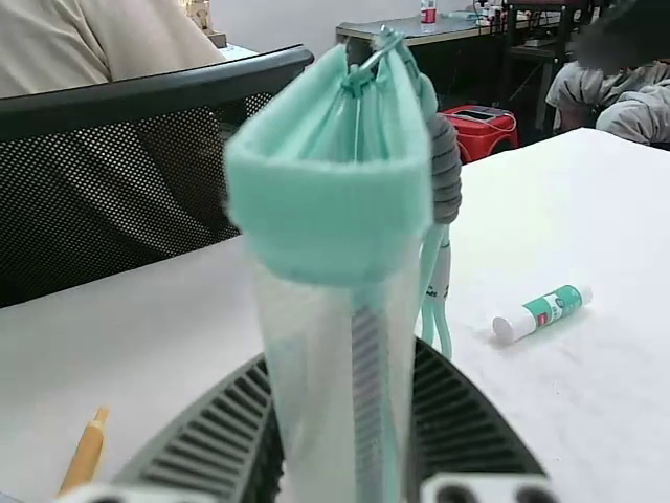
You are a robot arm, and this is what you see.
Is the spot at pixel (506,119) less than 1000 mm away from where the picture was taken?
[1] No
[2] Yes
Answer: 1
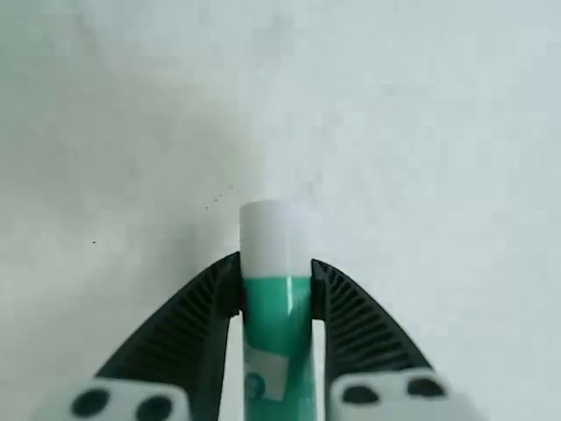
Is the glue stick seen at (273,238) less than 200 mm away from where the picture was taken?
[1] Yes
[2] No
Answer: 1
